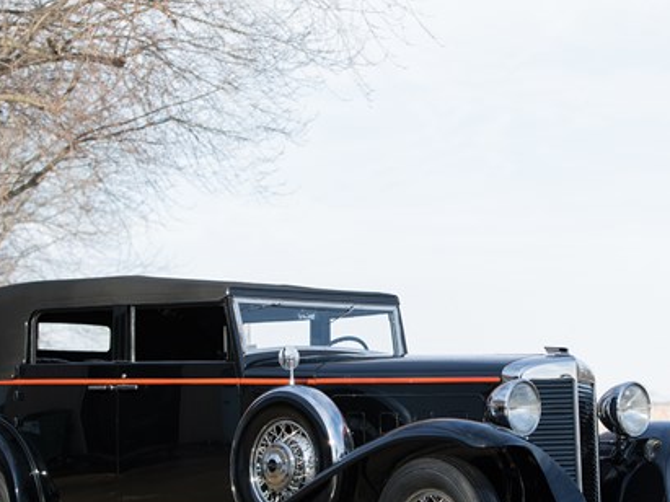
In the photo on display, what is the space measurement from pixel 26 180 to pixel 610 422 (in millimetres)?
20011

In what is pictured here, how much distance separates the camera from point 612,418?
11181 millimetres

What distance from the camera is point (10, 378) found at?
1233cm

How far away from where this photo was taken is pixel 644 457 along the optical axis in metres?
11.1

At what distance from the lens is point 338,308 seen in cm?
1214

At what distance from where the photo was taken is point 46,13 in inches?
736

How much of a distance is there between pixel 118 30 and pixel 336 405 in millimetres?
8893

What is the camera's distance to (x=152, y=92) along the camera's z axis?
21.0 m

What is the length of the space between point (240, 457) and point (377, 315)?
209 centimetres

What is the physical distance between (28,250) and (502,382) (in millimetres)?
30604

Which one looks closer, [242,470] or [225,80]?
[242,470]

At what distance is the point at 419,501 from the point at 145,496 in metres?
2.23

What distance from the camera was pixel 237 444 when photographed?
10643mm

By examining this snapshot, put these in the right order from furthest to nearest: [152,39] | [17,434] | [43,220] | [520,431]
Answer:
[43,220], [152,39], [17,434], [520,431]

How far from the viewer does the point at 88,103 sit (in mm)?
21899

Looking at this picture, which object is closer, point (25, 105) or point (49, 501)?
point (49, 501)

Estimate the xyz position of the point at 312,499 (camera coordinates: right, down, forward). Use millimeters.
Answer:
(-129, 1401, 10127)

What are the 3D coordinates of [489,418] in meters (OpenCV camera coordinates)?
(0.88, 0.95, 10.25)

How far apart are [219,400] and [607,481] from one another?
2462mm

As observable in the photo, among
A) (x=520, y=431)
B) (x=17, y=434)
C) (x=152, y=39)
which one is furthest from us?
(x=152, y=39)

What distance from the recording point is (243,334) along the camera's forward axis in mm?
11272

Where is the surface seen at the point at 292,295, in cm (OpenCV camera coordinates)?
(-28, 29, 1174)

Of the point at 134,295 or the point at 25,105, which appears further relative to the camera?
the point at 25,105
